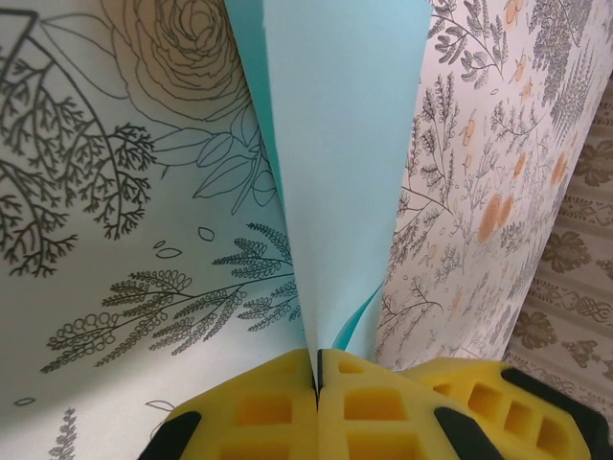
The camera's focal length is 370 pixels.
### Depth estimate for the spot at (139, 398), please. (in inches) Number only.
3.7

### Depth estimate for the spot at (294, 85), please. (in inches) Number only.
3.8

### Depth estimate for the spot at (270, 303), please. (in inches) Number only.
4.7

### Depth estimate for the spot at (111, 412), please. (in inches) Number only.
3.5

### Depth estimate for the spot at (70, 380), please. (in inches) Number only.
3.1

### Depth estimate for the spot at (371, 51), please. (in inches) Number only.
4.5

